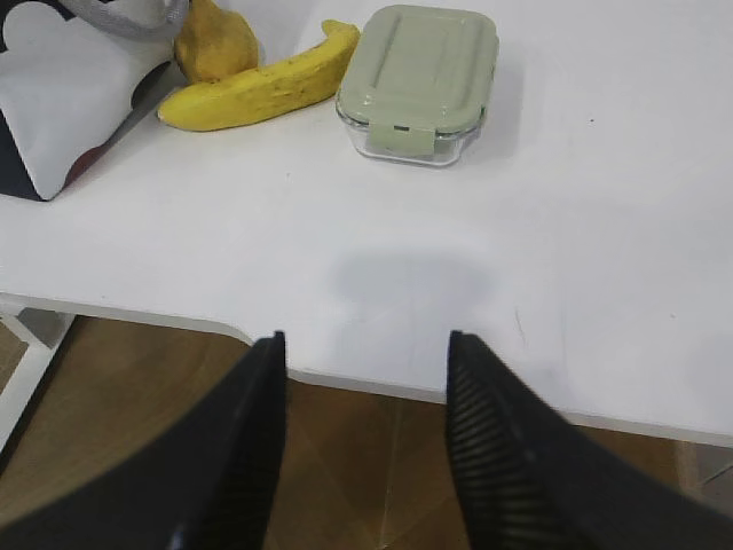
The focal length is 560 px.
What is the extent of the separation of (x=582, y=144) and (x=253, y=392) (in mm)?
398

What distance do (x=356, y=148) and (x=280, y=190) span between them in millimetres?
65

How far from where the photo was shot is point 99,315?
365 millimetres

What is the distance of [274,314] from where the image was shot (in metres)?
0.348

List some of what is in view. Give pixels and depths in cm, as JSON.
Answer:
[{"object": "lunch box", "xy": [423, 78], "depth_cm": 38.5}]

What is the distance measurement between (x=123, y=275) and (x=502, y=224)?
25.4 centimetres

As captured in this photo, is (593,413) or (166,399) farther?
(166,399)

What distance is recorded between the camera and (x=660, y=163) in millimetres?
418

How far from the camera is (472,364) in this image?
10.2cm

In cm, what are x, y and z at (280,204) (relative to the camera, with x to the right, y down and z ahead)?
(-6.3, -3.6, 40.1)

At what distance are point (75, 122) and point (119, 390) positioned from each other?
0.901m

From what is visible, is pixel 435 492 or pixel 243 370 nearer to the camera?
pixel 243 370

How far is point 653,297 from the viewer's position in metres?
0.351

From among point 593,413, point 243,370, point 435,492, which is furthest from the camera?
point 435,492

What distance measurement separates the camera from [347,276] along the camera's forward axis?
1.192 ft

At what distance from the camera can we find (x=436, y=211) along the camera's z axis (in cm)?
39.4

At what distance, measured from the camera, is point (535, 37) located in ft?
1.683

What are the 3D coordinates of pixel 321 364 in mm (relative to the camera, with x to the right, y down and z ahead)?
(-28, 65, 328)
